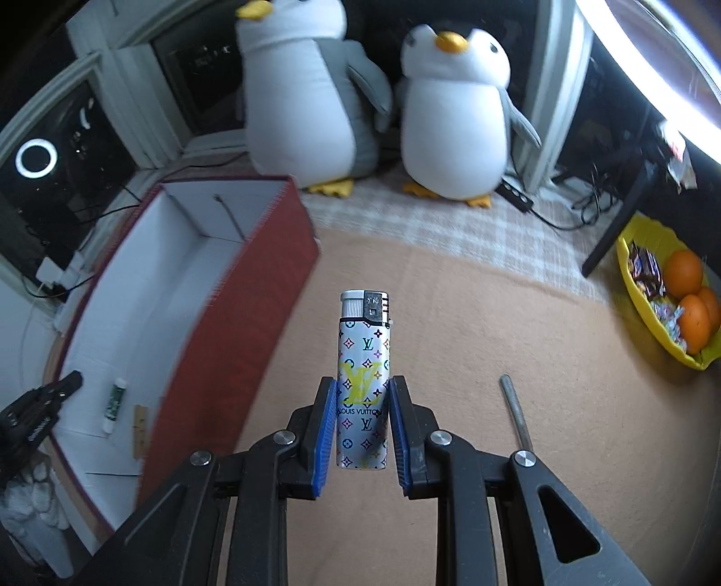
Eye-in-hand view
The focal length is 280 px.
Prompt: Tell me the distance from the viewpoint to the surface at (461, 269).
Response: 26.0 cm

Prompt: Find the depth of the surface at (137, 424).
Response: 20.5 cm

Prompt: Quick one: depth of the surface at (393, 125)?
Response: 27.4 cm

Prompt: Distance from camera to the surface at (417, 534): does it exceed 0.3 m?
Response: no

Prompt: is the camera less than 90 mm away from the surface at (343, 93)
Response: no

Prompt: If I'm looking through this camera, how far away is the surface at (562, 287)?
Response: 24.0 cm

